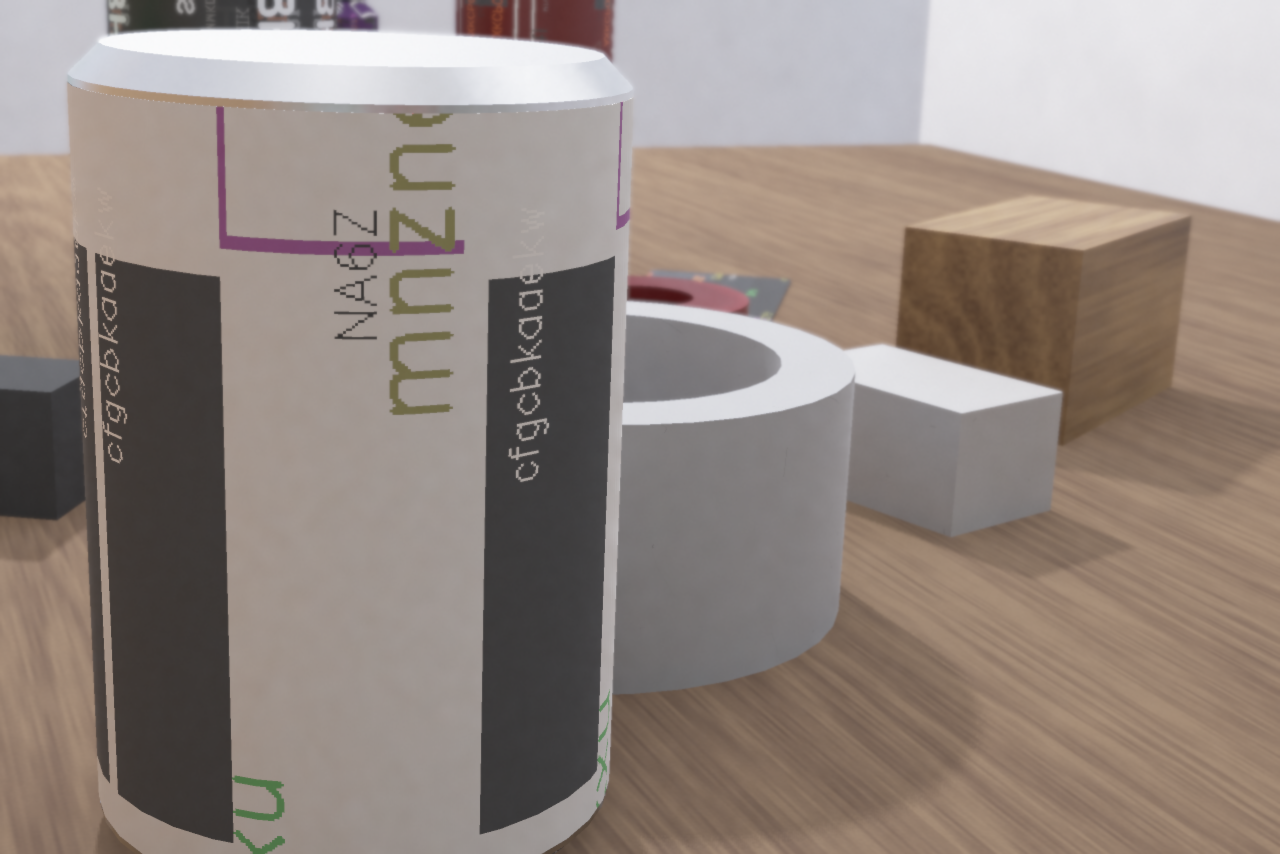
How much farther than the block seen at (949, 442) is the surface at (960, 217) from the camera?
Approximately 11.3 cm

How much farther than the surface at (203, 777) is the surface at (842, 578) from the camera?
Approximately 13.9 cm

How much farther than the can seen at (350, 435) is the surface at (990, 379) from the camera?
Approximately 20.5 cm

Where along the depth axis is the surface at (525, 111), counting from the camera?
Approximately 21.4 cm

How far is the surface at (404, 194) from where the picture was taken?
Approximately 20.9 cm

